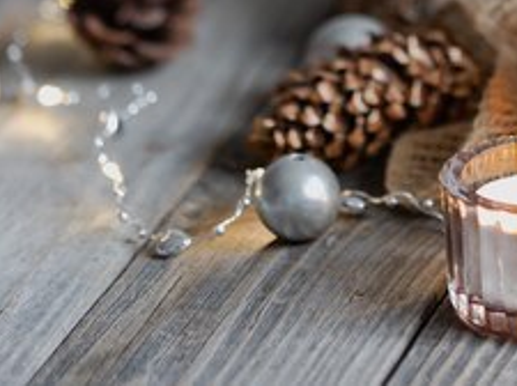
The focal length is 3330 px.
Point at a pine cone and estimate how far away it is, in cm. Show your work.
Position in the image: (368, 97)
Edge pixels: (251, 139), (474, 63)
Apparent size = √((474 − 251)² + (139 − 63)²) = 236 px
True size ≈ 6.8 cm
Depth = focal length × true size ÷ apparent size = 3330 × 6.8 ÷ 236 = 95.9 cm
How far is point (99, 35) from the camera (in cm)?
103.5
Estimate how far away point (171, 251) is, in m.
0.92
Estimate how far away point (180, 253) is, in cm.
91.6
